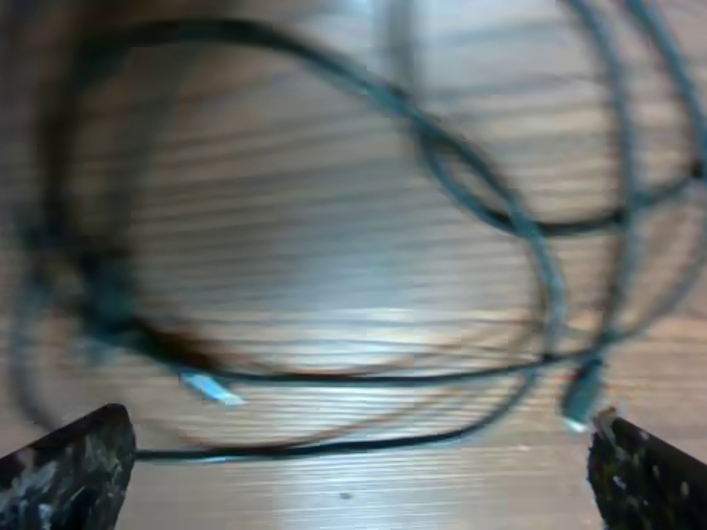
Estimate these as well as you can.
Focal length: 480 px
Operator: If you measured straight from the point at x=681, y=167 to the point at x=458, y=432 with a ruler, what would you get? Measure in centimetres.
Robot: Just about 14.1 cm.
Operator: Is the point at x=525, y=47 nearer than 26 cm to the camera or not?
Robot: yes
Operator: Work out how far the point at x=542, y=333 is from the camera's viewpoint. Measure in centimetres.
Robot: I'd estimate 19.1 cm.
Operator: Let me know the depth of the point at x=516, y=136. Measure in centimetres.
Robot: The depth is 14.7 cm.
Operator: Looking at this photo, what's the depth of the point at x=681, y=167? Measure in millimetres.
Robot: About 157 mm.
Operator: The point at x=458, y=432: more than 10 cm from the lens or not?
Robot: yes
